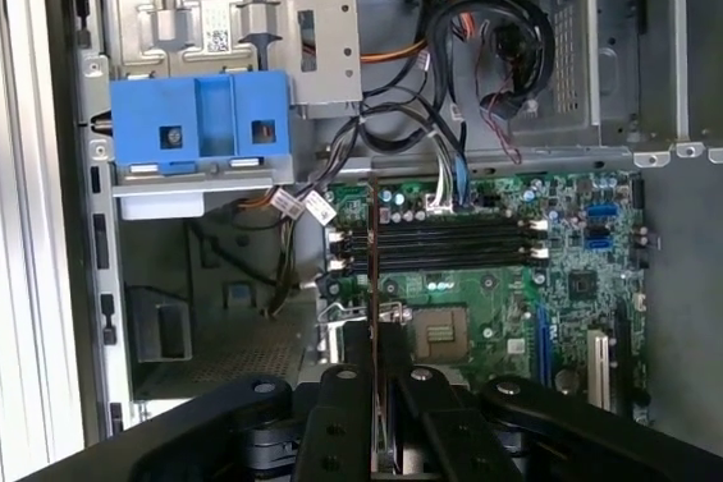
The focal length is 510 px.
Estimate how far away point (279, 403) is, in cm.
10.5
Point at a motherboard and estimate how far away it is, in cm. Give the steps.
Pixel: (517, 279)
Endpoints: (329, 295), (644, 295)
Span in pixels = 644 - 329 = 315 px
Physical span: about 23.9 cm
Depth = focal length * physical span / span in pixels = 510 * 23.9 / 315 = 38.7 cm
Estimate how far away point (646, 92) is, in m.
0.38
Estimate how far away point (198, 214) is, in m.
0.25
